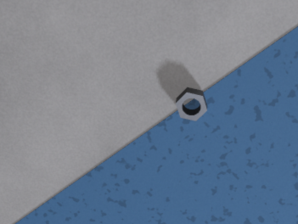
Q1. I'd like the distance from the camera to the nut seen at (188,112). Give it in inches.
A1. 6.4 inches

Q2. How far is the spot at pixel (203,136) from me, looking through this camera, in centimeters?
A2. 16.8 centimeters

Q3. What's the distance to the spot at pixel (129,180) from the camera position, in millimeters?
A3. 179 millimeters

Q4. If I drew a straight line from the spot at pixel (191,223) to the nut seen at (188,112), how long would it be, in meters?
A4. 0.051 meters

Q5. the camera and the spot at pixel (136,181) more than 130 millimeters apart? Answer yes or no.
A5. Yes

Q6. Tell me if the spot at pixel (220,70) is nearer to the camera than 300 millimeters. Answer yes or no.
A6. Yes

